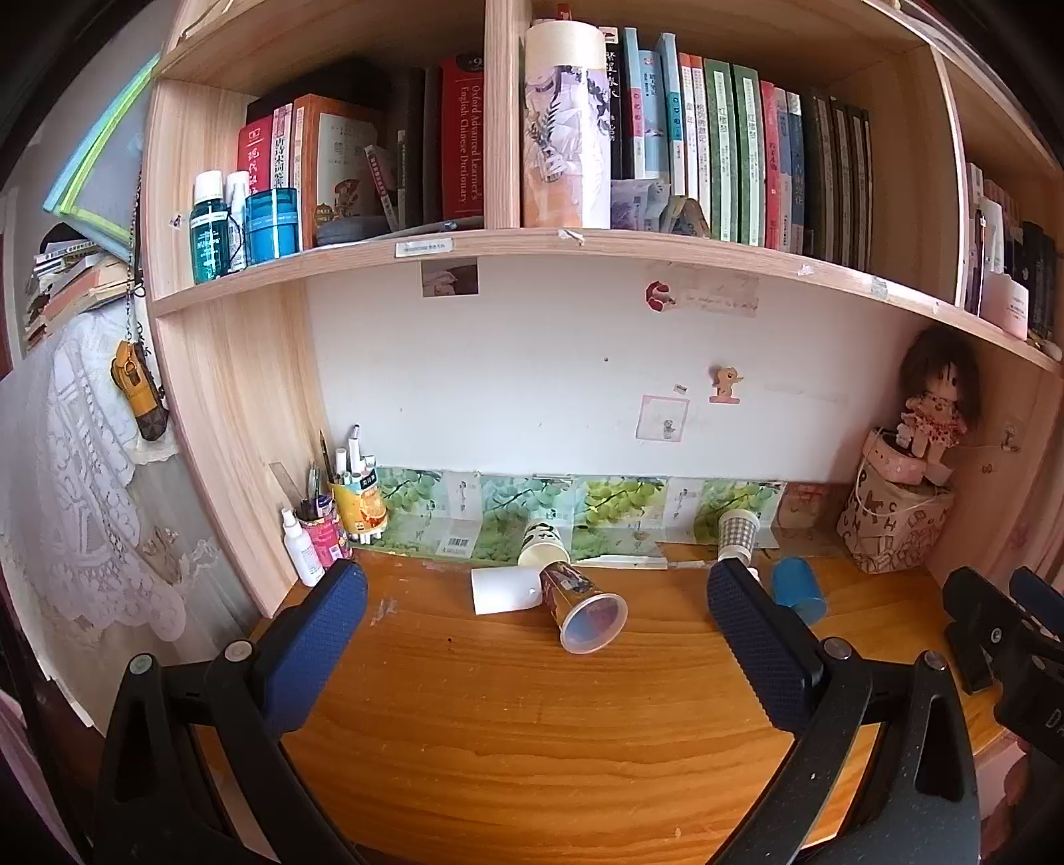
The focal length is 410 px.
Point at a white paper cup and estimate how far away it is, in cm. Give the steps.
Pixel: (500, 589)
Edge pixels: (472, 592), (541, 585)
Size in pixels = √((541 − 472)² + (592 − 585)²) = 69 px
Real size ≈ 9.0 cm
Depth = focal length × real size / size in pixels = 410 × 9.0 / 69 = 53.5 cm
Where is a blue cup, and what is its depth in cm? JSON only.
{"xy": [796, 589], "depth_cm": 45.1}
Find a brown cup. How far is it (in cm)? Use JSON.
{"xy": [566, 589], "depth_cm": 47.0}
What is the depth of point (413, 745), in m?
0.338
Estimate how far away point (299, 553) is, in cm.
51.5
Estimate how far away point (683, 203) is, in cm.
24.0
